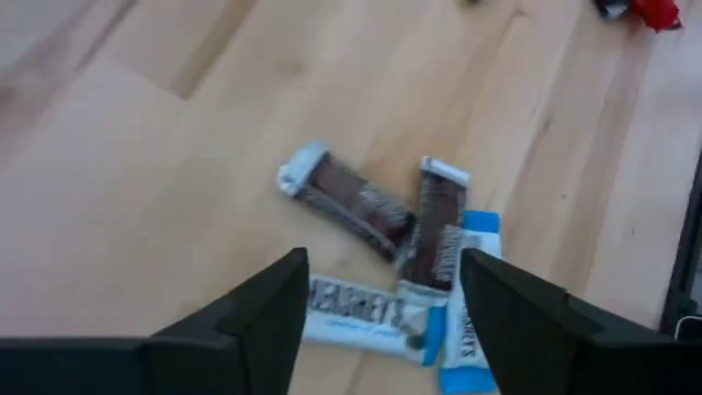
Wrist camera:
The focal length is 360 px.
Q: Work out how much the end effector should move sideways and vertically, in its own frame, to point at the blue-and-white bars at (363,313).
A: It's 0.2 inches left and 2.1 inches down in the gripper's frame.
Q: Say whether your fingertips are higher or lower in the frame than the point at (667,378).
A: The fingertips are higher in the frame.
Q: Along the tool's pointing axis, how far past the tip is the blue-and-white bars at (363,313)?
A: Around 1.8 inches forward.
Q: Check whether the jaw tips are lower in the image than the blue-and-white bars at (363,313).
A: No.
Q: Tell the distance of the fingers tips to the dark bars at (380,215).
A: Estimated at 2.6 inches.
